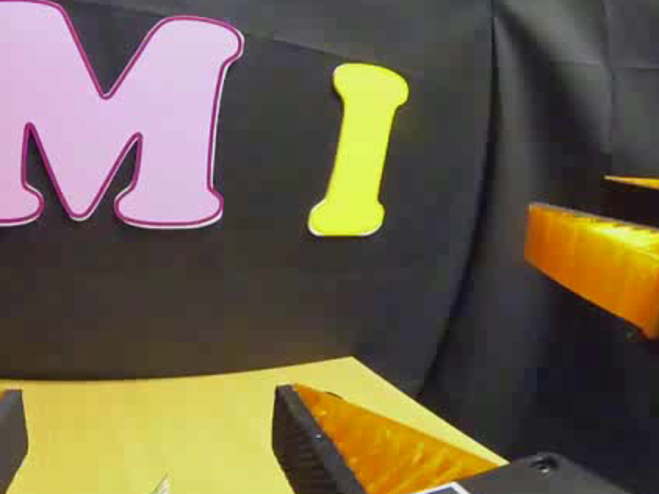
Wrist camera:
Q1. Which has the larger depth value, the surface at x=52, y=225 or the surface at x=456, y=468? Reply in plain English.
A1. Seen from the camera, of the surface at x=52, y=225 and the surface at x=456, y=468 the further one is the surface at x=52, y=225.

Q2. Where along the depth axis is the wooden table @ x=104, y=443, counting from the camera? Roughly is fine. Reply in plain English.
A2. The z-distance from the camera to the wooden table @ x=104, y=443 is 577 millimetres.

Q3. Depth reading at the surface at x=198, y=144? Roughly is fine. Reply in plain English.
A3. Measured from the camera, the surface at x=198, y=144 is 645 millimetres away.

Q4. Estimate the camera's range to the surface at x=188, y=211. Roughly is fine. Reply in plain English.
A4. Seen from the camera, the surface at x=188, y=211 lies at a depth of 669 millimetres.

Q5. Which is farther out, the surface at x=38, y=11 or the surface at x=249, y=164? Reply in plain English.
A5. Given the surface at x=38, y=11 and the surface at x=249, y=164, the farther one from the lens is the surface at x=249, y=164.

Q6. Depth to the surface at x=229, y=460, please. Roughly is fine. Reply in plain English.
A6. The depth at the surface at x=229, y=460 is 624 millimetres.

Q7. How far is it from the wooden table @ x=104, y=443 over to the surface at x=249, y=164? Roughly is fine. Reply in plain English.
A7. The distance separating the wooden table @ x=104, y=443 and the surface at x=249, y=164 is roughly 492 millimetres.

